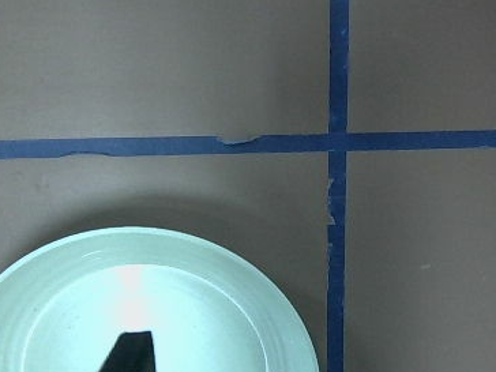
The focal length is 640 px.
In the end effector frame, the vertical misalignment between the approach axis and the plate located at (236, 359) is 95 mm down.
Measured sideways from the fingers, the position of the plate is 51 mm left.
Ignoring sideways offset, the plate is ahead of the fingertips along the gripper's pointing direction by 185 mm.
